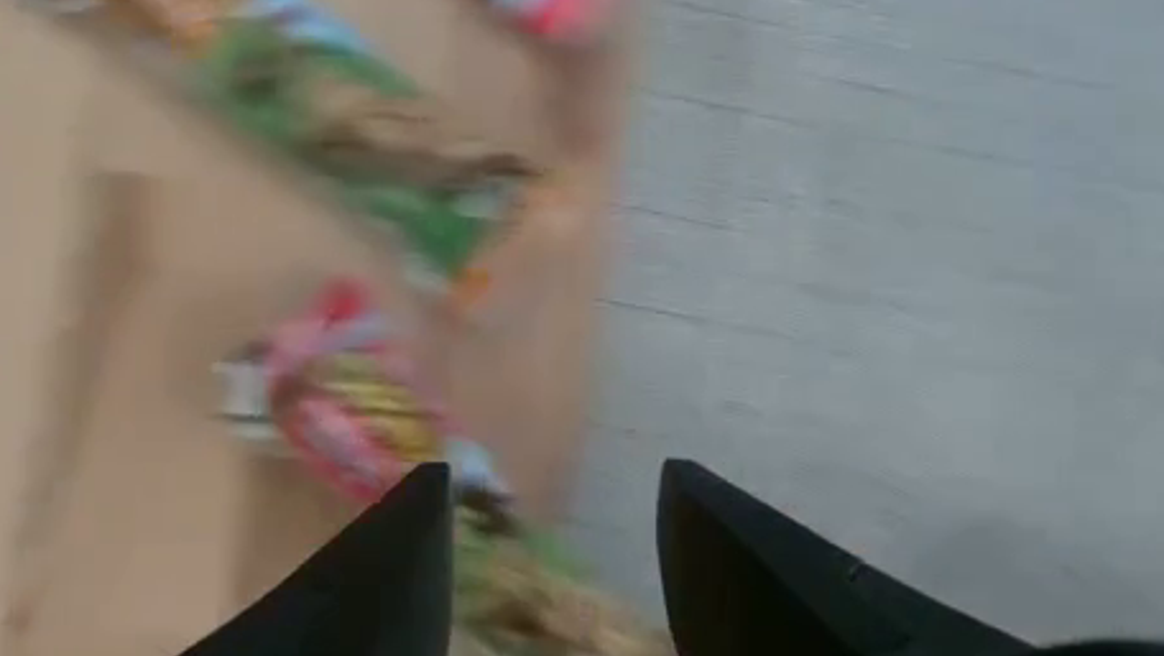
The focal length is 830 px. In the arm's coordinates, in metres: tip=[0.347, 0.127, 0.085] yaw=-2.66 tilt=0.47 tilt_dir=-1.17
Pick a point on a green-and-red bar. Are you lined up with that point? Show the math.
Green-and-red bar: pixel (539, 618)
Going straight down, the gripper lands at: (503, 465)
Gap right in the image ≈ 0.008 m
Gap up in the image ≈ -0.035 m
Image right, in the arm's axes = (cos(yaw), sin(yaw)) = (cos(-2.66), sin(-2.66)) = (-0.886, -0.463)
Image up, in the arm's axes = (-sin(yaw), cos(yaw)) = (0.463, -0.886)
Move = gap right × image right + gap up × image up = 0.008 × (-0.886, -0.463) + (-0.035) × (0.463, -0.886) = (-0.023, 0.027) m
Goal = tip + move = (0.347, 0.127) + (-0.023, 0.027) = (0.324, 0.154) m
Length of the move = √((-0.023)² + 0.027²) = 0.035 m
Lined up (within 0.02 m)? 0.035 ≥ 0.02, so no
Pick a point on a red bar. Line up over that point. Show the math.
Red bar: pixel (338, 404)
Going straight down, the gripper lands at: (503, 465)
Gap right in the image ≈ -0.041 m
Gap up in the image ≈ 0.015 m
Image right, in the arm's axes = (cos(yaw), sin(yaw)) = (cos(-2.66), sin(-2.66)) = (-0.886, -0.463)
Image up, in the arm's axes = (-sin(yaw), cos(yaw)) = (0.463, -0.886)
Move = gap right × image right + gap up × image up = -0.041 × (-0.886, -0.463) + 0.015 × (0.463, -0.886) = (0.043, 0.006) m
Goal = tip + move = (0.347, 0.127) + (0.043, 0.006) = (0.390, 0.133) m
Length of the move = √(0.043² + 0.006²) = 0.043 m
Already lined up (within 0.02 m)? 0.043 ≥ 0.02, so no
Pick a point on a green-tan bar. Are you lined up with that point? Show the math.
Green-tan bar: pixel (348, 123)
Going straight down, the gripper lands at: (503, 465)
Gap right in the image ≈ -0.037 m
Gap up in the image ≈ 0.078 m
Image right, in the arm's axes = (cos(yaw), sin(yaw)) = (cos(-2.66), sin(-2.66)) = (-0.886, -0.463)
Image up, in the arm's axes = (-sin(yaw), cos(yaw)) = (0.463, -0.886)
Move = gap right × image right + gap up × image up = -0.037 × (-0.886, -0.463) + 0.078 × (0.463, -0.886) = (0.069, -0.052) m
Goal = tip + move = (0.347, 0.127) + (0.069, -0.052) = (0.416, 0.075) m
Length of the move = √(0.069² + (-0.052)²) = 0.086 m
Lined up (within 0.02 m)? 0.086 ≥ 0.02, so no
